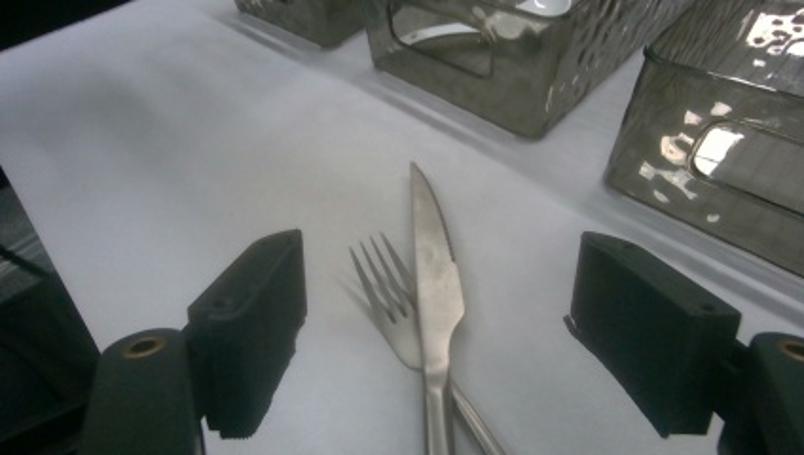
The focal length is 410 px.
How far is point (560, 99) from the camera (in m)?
0.239
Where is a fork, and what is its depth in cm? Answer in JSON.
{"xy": [391, 304], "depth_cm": 19.2}
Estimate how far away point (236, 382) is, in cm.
6.7
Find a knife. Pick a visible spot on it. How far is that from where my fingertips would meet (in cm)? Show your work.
Where the fingertips would meet: pixel (433, 251), depth ≈ 11.2 cm
Knife: pixel (438, 294), depth ≈ 18.4 cm
Ahead = object depth - fingertip depth = 18.4 - 11.2 = 7.2 cm
Right of the fingertips ≈ 0.8 cm
Down from the fingertips ≈ 2.3 cm
Total distance = sqrt(ahead^2 + right^2 + down^2) = sqrt(7.2^2 + 0.8^2 + 2.3^2) = 7.6 cm
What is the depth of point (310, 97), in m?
0.306
